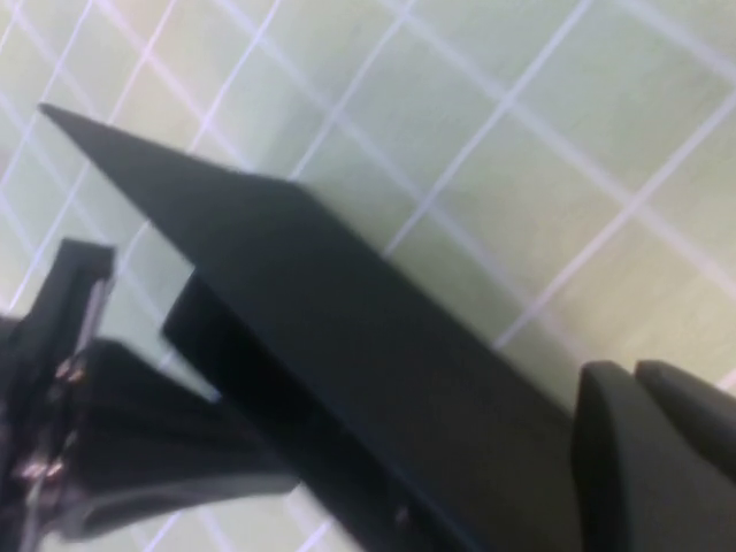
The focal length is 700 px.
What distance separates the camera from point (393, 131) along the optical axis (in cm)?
26.1

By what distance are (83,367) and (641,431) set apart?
6.79 inches

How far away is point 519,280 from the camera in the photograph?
0.744 ft

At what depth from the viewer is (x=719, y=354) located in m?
0.196

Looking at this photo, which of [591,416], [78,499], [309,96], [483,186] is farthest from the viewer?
[309,96]

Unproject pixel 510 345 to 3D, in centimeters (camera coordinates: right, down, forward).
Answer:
(4.7, 1.8, 22.7)

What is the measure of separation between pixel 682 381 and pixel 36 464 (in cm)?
16.6

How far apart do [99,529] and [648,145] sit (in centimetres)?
20.1

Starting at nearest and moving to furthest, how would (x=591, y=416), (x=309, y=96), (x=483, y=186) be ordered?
(x=591, y=416), (x=483, y=186), (x=309, y=96)

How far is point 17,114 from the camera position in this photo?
0.392 metres

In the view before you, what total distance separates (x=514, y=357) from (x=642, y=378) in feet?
0.390

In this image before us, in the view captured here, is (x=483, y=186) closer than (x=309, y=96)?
Yes

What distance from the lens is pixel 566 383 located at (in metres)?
0.215

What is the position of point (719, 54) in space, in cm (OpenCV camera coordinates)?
(10.1, -6.8, 20.1)

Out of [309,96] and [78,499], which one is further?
[309,96]

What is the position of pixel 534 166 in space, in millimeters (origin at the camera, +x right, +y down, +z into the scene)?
(55, -41, 230)

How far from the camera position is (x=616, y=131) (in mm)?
216

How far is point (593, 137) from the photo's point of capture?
0.721 ft

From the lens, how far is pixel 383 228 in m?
0.258

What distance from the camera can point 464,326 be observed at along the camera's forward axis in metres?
0.234

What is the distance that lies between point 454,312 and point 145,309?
15.4 cm

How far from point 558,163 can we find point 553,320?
0.051m

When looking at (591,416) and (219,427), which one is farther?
(219,427)
